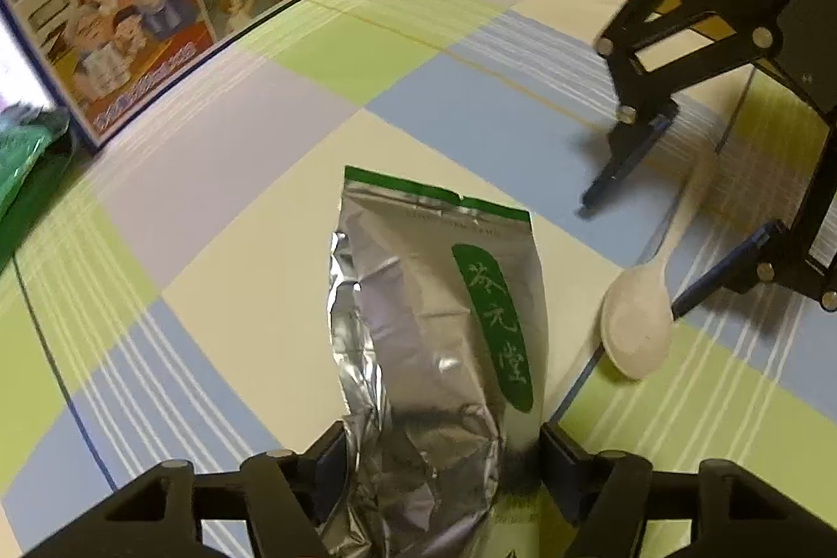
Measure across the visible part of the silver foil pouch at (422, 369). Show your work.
Actual size ≈ 6.1 cm
Opposite edges: (337, 368), (544, 372)
Size in the image = √((544 - 337)² + (372 - 368)²) = 207 px
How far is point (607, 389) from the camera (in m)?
0.174
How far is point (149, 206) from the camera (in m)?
0.219
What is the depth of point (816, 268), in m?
0.133
